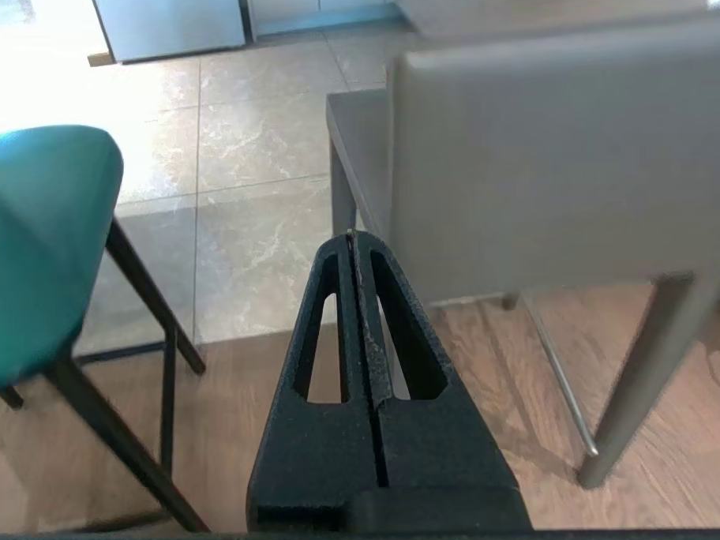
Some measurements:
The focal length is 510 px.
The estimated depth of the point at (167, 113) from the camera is 193 centimeters.
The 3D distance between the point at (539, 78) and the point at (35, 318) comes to 45 centimeters.
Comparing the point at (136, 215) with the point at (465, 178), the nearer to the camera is the point at (465, 178).
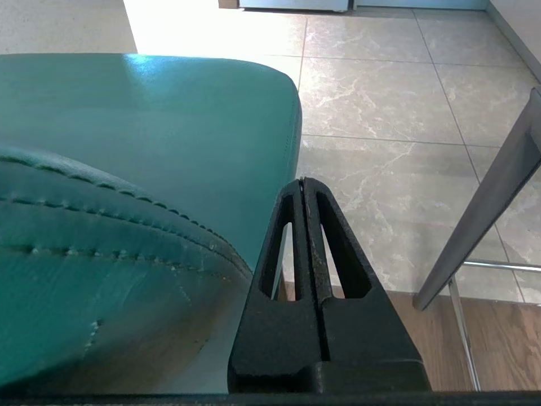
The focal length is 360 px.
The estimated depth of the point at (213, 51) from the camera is 174 centimeters.
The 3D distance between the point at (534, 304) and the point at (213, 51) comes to 159 centimeters.
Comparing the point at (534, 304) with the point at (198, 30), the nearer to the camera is the point at (534, 304).
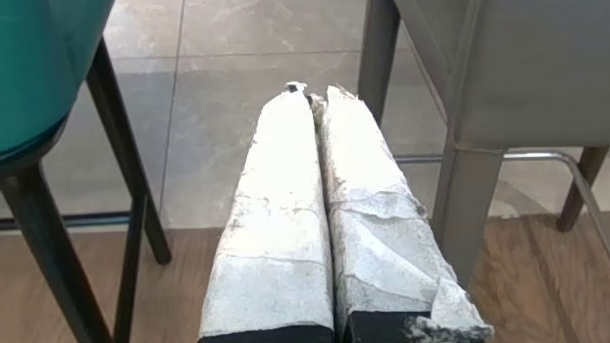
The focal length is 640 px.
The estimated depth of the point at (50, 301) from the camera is 103 centimeters.
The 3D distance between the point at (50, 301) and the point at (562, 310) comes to 83 centimeters.
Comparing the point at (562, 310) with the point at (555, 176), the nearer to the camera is the point at (562, 310).
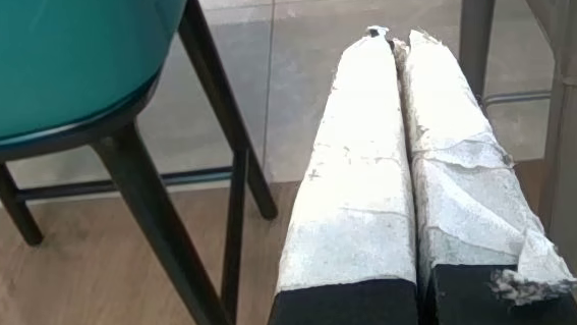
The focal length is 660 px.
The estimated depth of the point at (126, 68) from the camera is 49 centimeters.
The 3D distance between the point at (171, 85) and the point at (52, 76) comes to 99 centimeters.
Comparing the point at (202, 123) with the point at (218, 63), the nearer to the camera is the point at (218, 63).
